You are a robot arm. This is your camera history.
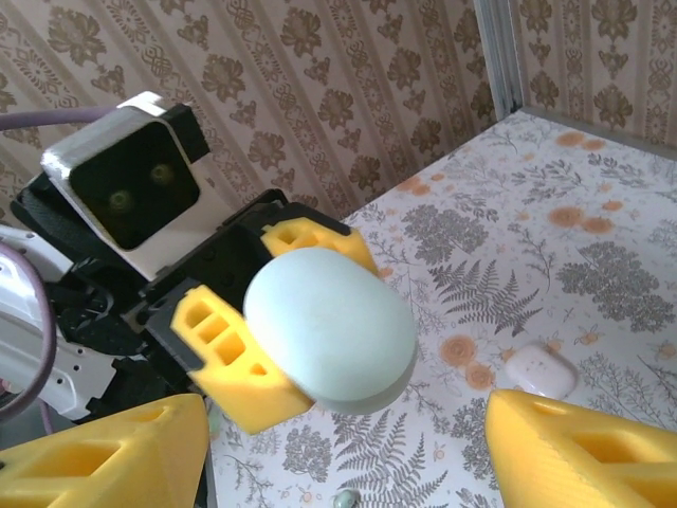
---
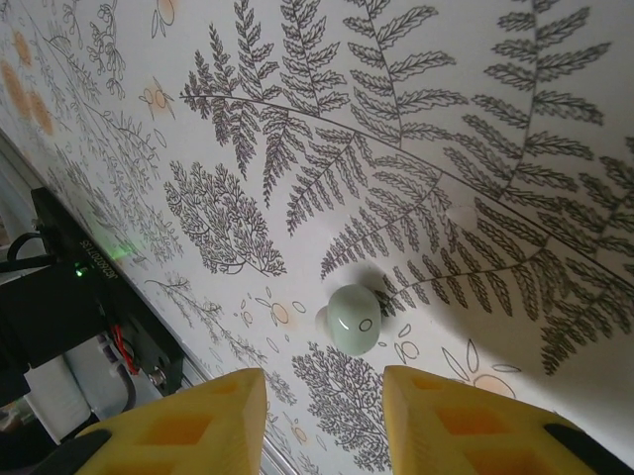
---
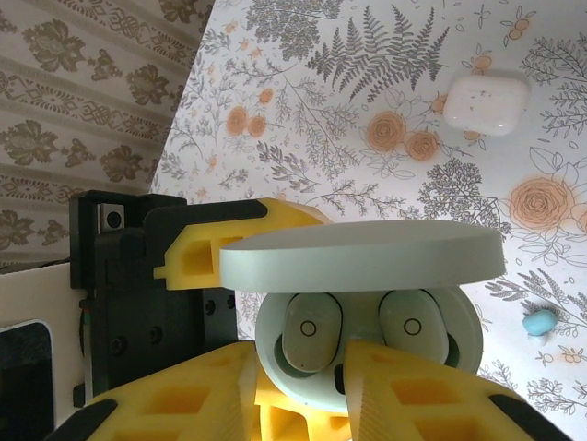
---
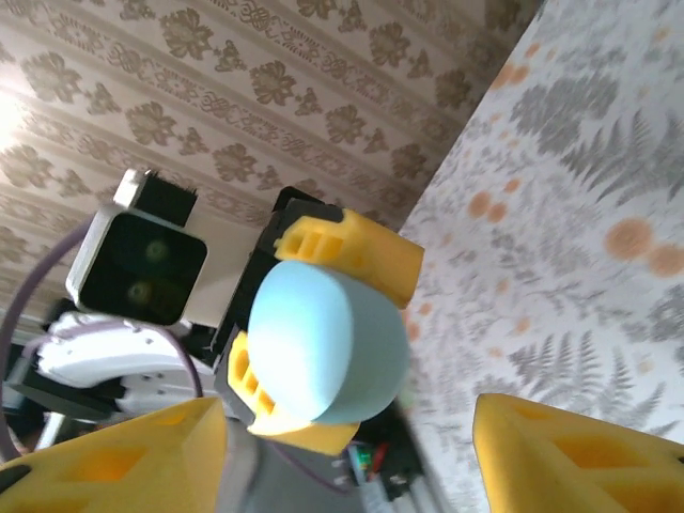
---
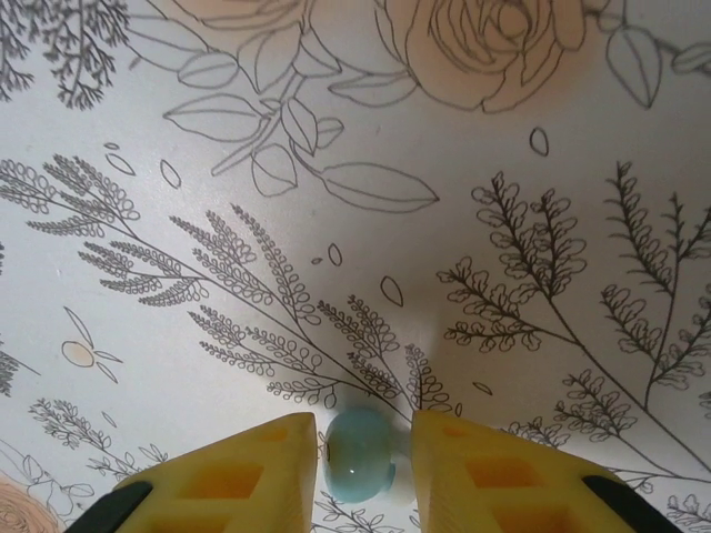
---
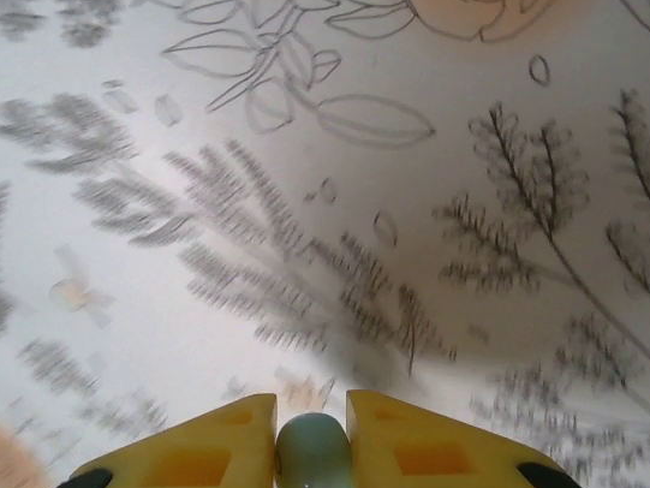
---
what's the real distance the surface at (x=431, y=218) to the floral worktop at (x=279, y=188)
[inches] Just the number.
1.2

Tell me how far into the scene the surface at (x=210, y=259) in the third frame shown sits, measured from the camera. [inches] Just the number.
4.5

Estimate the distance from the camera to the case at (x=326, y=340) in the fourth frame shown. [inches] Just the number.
4.1

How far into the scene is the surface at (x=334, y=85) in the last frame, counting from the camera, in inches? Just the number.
3.2

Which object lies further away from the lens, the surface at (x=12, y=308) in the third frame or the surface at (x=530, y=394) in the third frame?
surface at (x=530, y=394) in the third frame

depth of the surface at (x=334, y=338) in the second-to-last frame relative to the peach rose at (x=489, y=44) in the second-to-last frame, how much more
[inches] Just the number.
1.1

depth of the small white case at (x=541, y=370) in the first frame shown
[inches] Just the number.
15.5

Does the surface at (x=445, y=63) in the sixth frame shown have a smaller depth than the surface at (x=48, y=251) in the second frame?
Yes.

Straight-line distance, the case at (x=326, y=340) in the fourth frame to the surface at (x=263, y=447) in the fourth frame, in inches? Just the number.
35.0

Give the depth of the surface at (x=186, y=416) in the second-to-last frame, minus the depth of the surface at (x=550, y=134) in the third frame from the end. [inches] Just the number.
-15.6

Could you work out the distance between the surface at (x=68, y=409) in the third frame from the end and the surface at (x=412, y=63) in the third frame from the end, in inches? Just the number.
26.3

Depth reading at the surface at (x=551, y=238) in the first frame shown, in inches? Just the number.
20.7

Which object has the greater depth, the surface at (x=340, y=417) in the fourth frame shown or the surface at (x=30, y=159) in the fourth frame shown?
surface at (x=30, y=159) in the fourth frame shown

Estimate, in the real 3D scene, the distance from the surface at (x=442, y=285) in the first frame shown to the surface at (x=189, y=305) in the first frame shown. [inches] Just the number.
17.2

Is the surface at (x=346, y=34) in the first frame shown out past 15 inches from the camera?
Yes.

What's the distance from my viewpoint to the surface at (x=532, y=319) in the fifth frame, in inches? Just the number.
3.3

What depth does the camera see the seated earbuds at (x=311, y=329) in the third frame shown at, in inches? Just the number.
3.6

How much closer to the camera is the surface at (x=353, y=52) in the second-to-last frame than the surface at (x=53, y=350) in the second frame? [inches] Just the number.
7.7

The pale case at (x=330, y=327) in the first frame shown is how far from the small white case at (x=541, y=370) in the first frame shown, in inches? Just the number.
13.6

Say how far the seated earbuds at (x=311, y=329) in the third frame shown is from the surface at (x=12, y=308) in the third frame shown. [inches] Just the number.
3.4

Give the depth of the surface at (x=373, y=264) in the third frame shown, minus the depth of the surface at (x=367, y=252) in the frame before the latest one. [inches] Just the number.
-0.9

